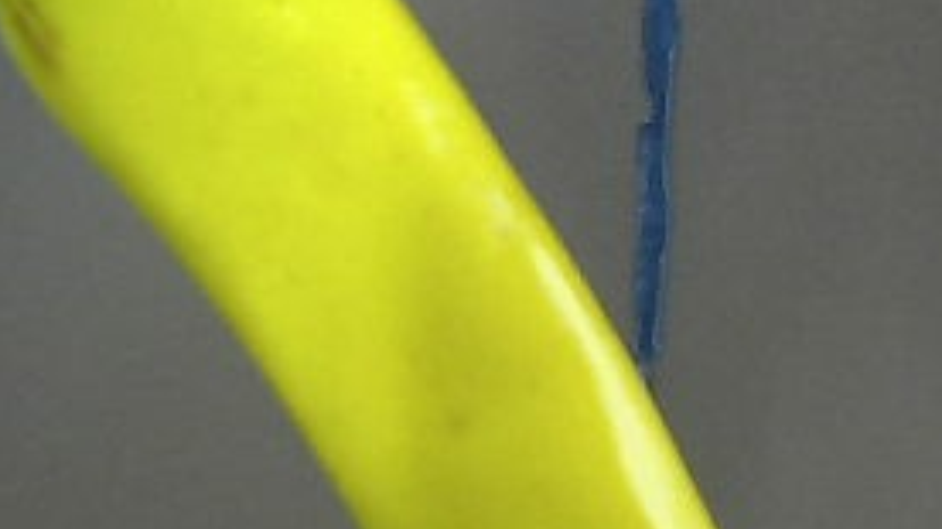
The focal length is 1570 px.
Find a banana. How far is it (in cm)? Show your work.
Pixel: (189, 8)
Endpoints: (300, 429), (579, 271)
Apparent size = sqrt((579 - 300)^2 + (429 - 271)^2) = 321 px
True size ≈ 2.2 cm
Distance = focal length * true size / apparent size = 1570 * 2.2 / 321 = 10.8 cm
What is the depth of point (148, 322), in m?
0.421
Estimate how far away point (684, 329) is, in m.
0.357
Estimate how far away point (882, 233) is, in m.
0.342
